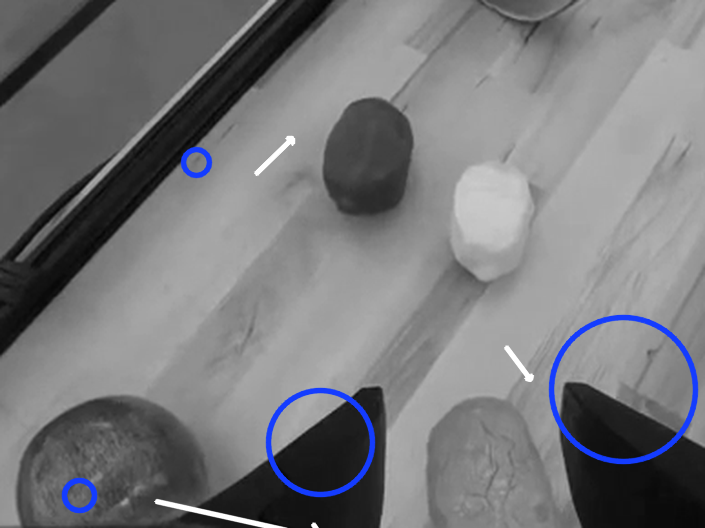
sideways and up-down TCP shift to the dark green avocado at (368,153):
Left 0.039 metres; up 0.024 metres.
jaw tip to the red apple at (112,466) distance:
0.213 metres.
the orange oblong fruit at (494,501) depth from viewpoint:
0.254 metres.
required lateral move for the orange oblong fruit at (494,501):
Right.
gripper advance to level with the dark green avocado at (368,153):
0.254 metres.
